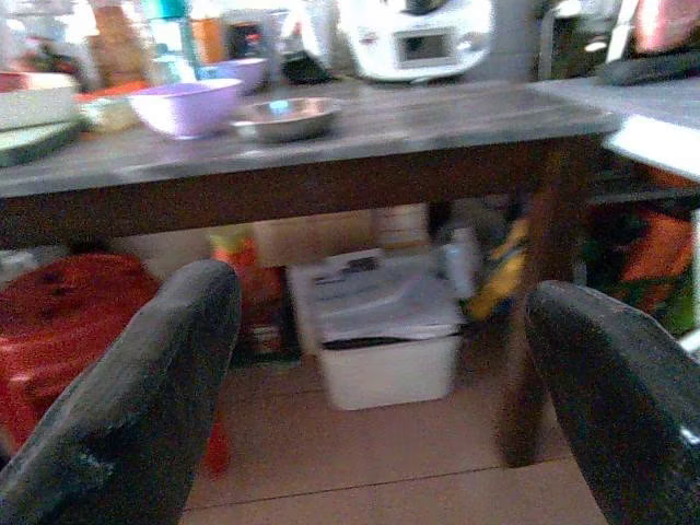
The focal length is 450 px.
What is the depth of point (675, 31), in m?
0.771
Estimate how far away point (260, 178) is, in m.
0.542
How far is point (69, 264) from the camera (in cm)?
88.2
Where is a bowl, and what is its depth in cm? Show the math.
Position in the image: (276, 123)
Edge pixels: (235, 124), (335, 116)
Span in pixels = √((335 - 235)² + (124 - 116)²) = 100 px
Physical span ≈ 12.2 cm
Depth = focal length · physical span / span in pixels = 450 · 12.2 / 100 = 54.9 cm
